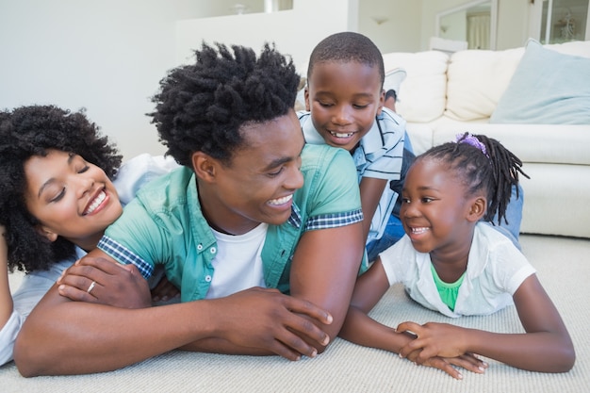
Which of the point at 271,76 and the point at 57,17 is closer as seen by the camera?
the point at 271,76

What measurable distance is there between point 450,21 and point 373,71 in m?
7.14

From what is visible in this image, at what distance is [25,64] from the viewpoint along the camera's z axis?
278 cm

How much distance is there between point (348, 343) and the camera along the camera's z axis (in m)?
1.12

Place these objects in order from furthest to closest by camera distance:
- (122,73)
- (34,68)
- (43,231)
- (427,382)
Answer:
(122,73) > (34,68) > (43,231) > (427,382)

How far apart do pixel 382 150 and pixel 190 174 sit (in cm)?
62

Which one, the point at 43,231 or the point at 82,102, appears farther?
the point at 82,102

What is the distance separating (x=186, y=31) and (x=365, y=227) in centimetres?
342

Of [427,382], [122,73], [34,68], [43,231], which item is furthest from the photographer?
[122,73]

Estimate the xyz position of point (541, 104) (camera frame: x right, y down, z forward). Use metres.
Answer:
(1.25, -0.47, 2.33)

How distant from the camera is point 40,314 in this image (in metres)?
0.94

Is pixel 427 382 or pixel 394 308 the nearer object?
pixel 427 382

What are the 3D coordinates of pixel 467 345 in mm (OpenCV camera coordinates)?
(359, 311, 956)

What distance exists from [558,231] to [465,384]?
4.76 feet

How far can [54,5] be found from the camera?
2.92 metres

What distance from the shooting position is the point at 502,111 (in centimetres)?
246

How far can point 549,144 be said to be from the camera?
204cm

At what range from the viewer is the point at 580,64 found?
2.38 metres

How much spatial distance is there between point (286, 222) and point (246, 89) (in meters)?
0.34

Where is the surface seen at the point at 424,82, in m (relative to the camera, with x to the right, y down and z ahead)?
(0.83, -0.73, 2.93)

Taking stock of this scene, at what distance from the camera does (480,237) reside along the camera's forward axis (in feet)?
3.95

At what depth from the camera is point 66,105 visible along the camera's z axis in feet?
10.2

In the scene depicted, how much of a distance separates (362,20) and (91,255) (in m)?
6.86
